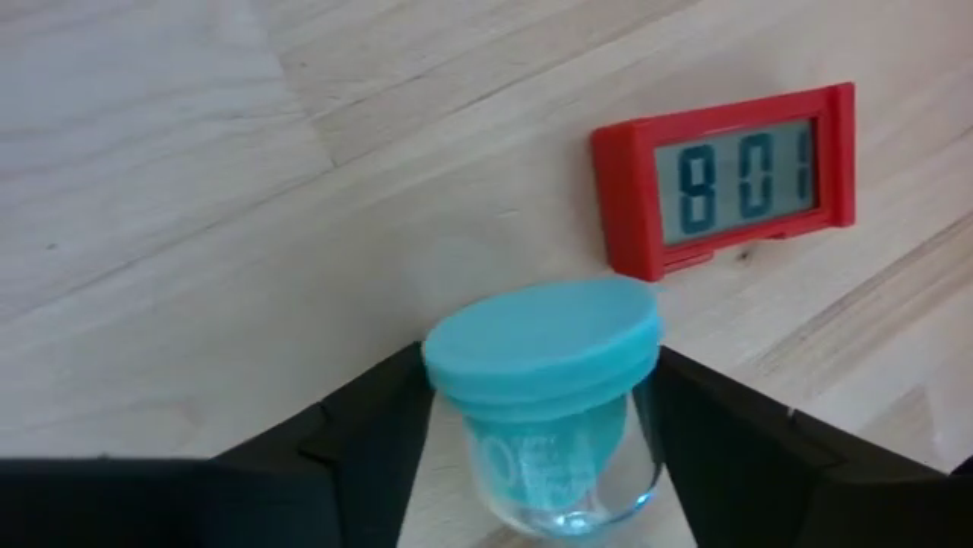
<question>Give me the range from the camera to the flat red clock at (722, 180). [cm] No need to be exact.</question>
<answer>Close to 11 cm.</answer>
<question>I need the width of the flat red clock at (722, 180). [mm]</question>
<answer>30 mm wide.</answer>
